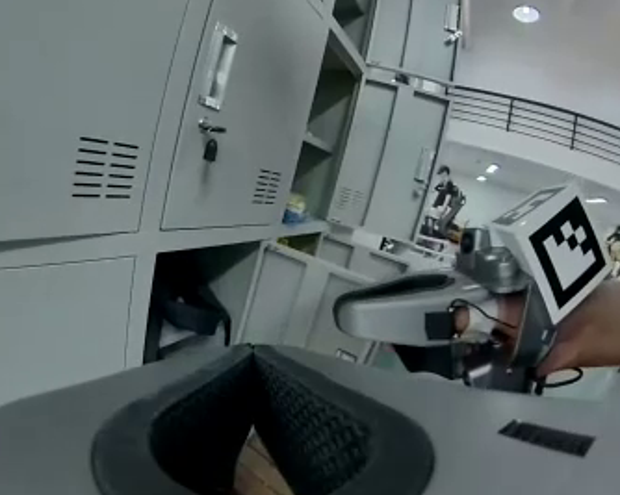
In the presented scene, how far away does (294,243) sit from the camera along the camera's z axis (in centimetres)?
86.9

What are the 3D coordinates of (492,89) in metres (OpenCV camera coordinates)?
(4.414, -3.454, 5.593)

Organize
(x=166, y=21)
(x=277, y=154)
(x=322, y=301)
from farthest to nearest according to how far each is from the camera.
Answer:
(x=322, y=301) > (x=277, y=154) > (x=166, y=21)

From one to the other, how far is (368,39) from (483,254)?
77.4 cm

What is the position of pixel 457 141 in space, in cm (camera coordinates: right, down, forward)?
(358.5, -239.3, 624.5)

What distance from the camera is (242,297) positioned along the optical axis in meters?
0.61

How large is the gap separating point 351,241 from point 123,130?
66.0 cm

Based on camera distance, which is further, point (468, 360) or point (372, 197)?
point (372, 197)

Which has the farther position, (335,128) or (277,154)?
(335,128)

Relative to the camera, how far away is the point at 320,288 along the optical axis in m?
0.53

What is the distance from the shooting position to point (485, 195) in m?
5.76

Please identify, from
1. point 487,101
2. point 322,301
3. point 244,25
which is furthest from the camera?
point 487,101

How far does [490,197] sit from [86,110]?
6967 millimetres

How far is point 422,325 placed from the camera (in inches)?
7.26

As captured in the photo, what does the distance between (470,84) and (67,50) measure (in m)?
7.85

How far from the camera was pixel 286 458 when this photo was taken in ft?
0.28

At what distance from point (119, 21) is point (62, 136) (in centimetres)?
12.5

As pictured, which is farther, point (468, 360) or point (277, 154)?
point (277, 154)

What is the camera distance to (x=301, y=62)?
443 millimetres

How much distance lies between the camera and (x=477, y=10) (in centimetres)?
442.6

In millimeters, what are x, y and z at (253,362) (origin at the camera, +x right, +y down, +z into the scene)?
(-20, 44, 102)

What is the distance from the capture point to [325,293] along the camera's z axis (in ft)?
1.74

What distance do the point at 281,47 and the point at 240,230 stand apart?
1.035 ft
